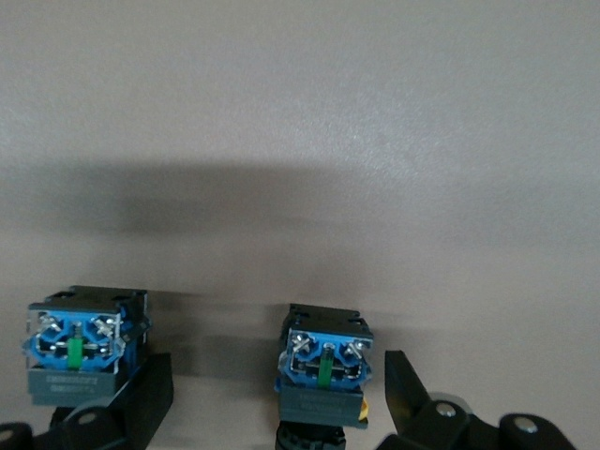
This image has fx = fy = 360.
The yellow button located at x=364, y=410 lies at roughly 15cm from the camera.
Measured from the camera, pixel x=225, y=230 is 16cm away.
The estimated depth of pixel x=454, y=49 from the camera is 15cm.
